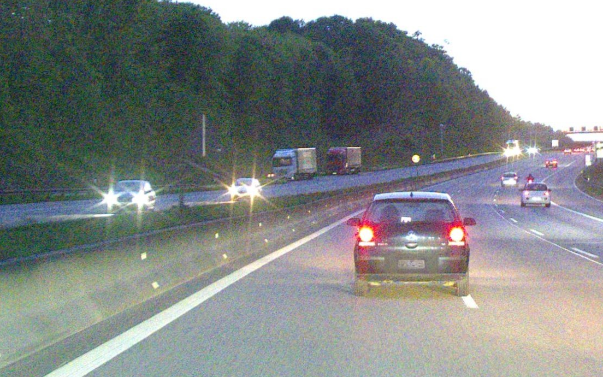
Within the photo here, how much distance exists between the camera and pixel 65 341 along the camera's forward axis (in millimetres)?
17443

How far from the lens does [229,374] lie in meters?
14.9

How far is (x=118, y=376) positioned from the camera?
1466cm

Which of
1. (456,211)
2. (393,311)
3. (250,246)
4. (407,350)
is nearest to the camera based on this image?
(407,350)

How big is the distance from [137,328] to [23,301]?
10.2 ft

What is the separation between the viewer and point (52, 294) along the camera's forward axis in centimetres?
1778

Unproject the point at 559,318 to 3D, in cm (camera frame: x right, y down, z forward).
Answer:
(296, 149, 2144)

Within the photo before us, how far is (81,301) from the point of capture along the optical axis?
19.2 metres

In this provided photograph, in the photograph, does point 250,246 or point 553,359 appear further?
point 250,246

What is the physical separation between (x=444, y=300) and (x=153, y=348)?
316 inches

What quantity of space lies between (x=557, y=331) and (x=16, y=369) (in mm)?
6751

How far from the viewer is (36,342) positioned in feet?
53.2

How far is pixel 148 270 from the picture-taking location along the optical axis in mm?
24412

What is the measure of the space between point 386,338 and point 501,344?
117cm

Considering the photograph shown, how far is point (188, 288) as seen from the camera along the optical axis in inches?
1036

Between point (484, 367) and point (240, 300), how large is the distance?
849cm

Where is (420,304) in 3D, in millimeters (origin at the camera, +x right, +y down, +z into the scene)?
(1513, 1464, 23674)

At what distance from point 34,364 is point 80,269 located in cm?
401

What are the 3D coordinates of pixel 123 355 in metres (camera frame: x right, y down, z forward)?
(-1.56, 1.45, 16.44)

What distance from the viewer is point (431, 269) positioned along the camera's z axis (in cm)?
2374

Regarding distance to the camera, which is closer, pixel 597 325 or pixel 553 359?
pixel 553 359

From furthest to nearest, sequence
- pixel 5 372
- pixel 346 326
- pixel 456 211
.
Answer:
pixel 456 211, pixel 346 326, pixel 5 372
